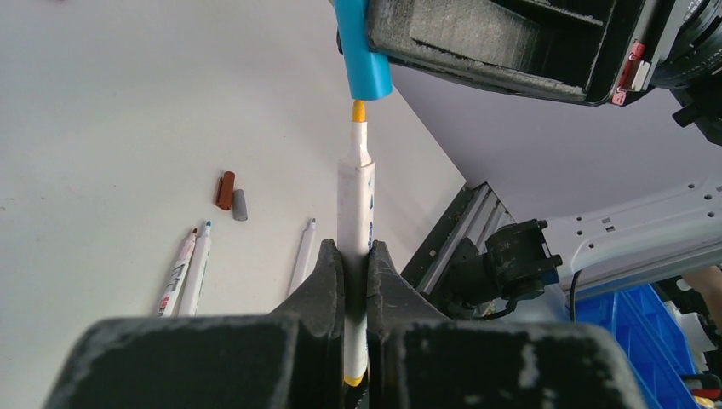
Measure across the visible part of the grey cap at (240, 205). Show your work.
Actual span: about 3.2 cm
Edge pixels: (240, 189), (240, 220)
Span in pixels = 220 - 189 = 31 px
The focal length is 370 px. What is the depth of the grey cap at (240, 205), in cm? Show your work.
Distance from the camera = focal length * actual span / span in pixels = 370 * 3.2 / 31 = 38.2 cm
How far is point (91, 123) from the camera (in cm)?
31.1
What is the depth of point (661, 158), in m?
0.622
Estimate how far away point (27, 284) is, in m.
0.238
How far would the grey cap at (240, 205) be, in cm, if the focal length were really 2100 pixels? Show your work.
Distance from the camera = focal length * actual span / span in pixels = 2100 * 3.2 / 31 = 216.8 cm
